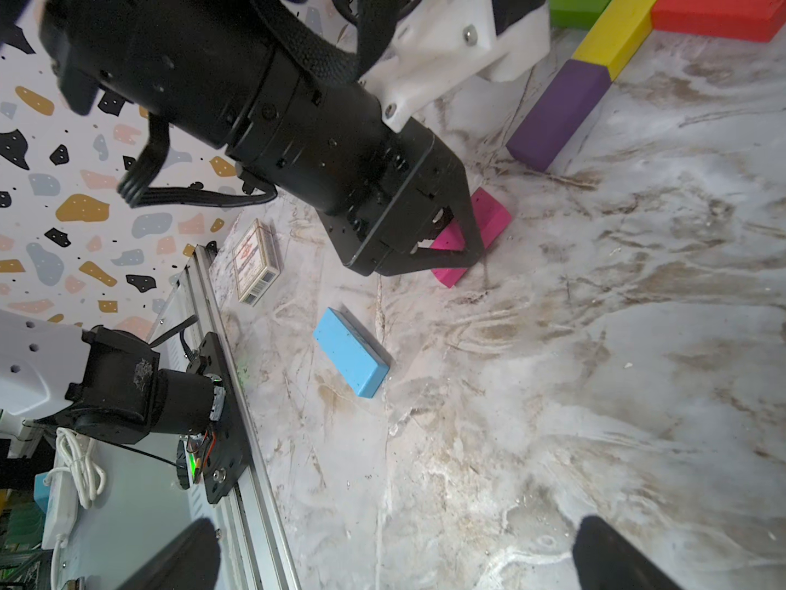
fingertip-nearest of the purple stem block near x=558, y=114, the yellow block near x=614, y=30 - the purple stem block
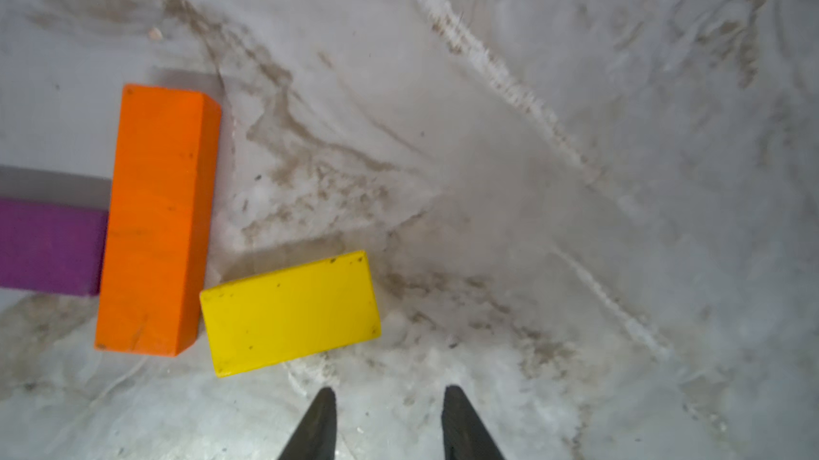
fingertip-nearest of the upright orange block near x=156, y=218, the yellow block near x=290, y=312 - the yellow block
